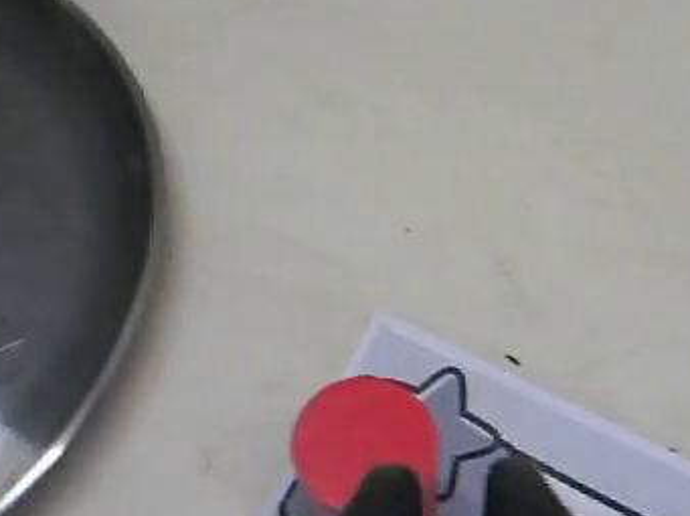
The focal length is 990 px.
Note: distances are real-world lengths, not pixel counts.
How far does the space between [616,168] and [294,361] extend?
12.5 cm

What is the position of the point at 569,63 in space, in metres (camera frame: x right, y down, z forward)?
(0.080, -0.069, 0.353)

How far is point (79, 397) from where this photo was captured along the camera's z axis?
28.5cm

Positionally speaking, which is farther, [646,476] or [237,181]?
[237,181]

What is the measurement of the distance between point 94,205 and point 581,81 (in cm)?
17.0

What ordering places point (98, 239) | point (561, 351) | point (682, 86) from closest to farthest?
point (561, 351) → point (98, 239) → point (682, 86)

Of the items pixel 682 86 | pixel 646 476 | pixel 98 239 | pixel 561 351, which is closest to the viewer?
pixel 646 476

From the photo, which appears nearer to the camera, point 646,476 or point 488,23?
point 646,476

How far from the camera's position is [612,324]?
29.9 centimetres

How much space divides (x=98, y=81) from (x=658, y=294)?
19.6 centimetres

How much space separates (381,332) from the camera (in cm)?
30.2

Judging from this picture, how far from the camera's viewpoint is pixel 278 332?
1.000ft

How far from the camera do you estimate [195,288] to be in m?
0.315

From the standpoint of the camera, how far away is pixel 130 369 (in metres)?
0.302

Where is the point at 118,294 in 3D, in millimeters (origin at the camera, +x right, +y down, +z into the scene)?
(-67, 11, 305)

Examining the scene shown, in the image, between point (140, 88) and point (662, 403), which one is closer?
point (662, 403)

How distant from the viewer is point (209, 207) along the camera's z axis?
33.0 centimetres

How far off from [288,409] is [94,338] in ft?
0.199

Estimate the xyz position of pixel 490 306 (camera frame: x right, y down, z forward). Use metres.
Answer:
(0.045, 0.015, 0.305)

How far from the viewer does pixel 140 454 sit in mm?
288

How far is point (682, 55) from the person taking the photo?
352 millimetres

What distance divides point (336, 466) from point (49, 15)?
0.693 ft

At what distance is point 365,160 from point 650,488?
14.0 centimetres
